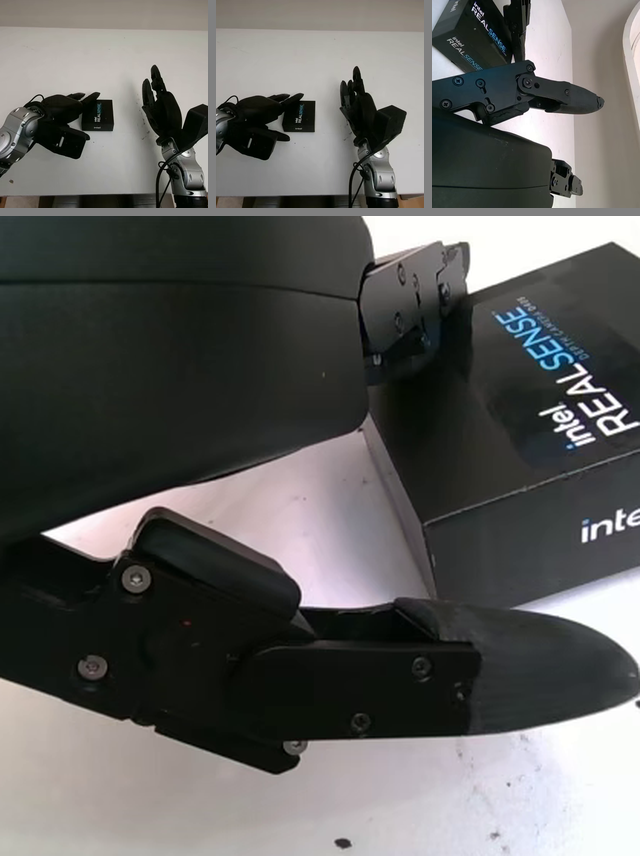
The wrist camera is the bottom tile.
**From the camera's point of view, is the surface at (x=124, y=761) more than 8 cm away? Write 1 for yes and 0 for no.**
1

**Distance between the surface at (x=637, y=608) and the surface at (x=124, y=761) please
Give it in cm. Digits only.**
13.8

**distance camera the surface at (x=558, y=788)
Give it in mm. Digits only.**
128

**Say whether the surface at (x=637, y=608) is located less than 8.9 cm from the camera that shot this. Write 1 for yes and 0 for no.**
0

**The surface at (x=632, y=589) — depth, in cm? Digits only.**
15.2

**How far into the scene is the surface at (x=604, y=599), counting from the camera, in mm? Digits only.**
152

